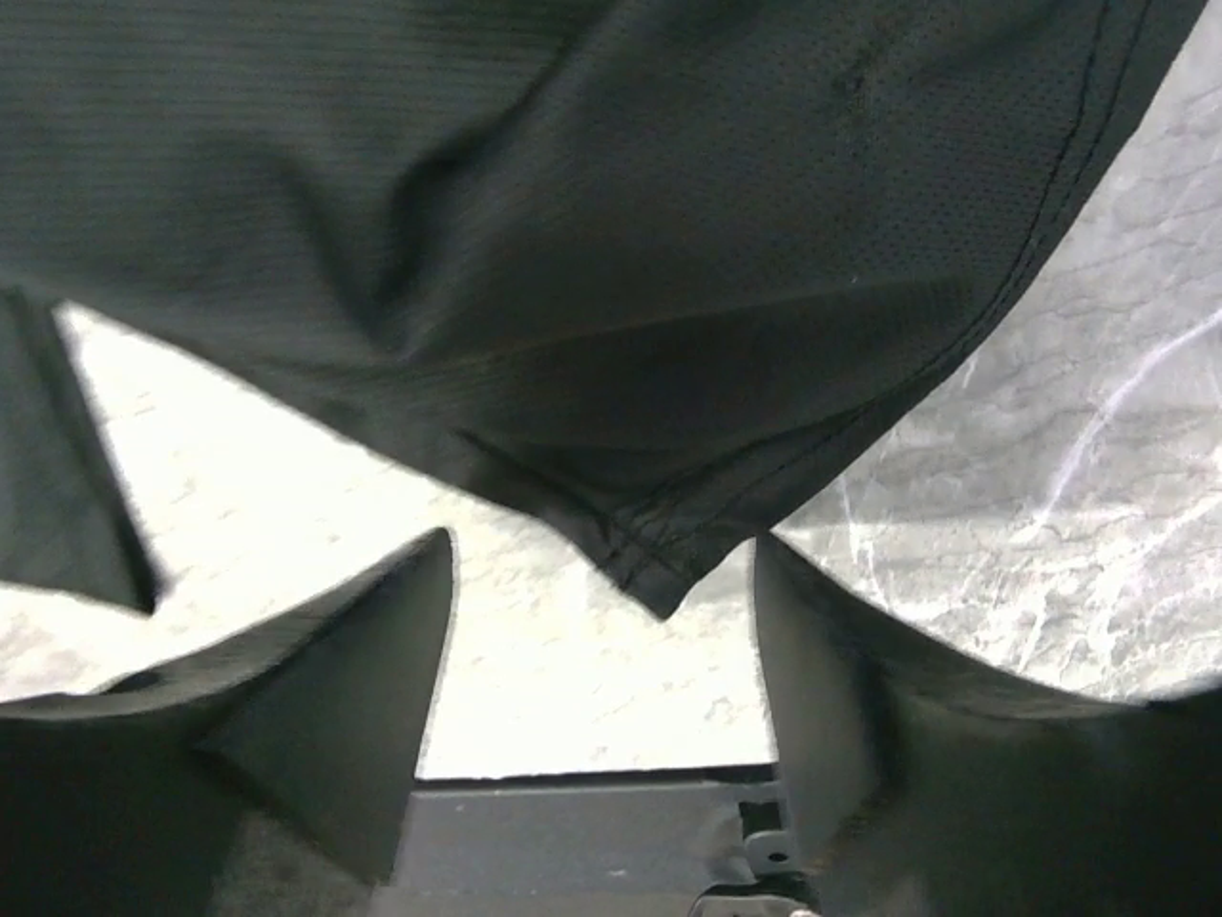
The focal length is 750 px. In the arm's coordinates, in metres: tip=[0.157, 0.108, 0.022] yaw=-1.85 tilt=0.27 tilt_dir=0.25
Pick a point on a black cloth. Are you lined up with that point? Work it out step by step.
Black cloth: pixel (621, 262)
Spot straight below the gripper: (606, 521)
Offset right in the image ≈ 0.004 m
Offset up in the image ≈ 0.058 m
Image right, in the arm's axes = (cos(yaw), sin(yaw)) = (cos(-1.85), sin(-1.85)) = (-0.276, -0.961)
Image up, in the arm's axes = (-sin(yaw), cos(yaw)) = (0.961, -0.276)
Move = offset right × image right + offset up × image up = 0.004 × (-0.276, -0.961) + 0.058 × (0.961, -0.276) = (0.055, -0.020) m
Goal = tip + move = (0.157, 0.108) + (0.055, -0.020) = (0.212, 0.088) m
Length of the move = √(0.055² + (-0.020)²) = 0.059 m
Lined up (within 0.02 m)? 0.059 ≥ 0.02, so no
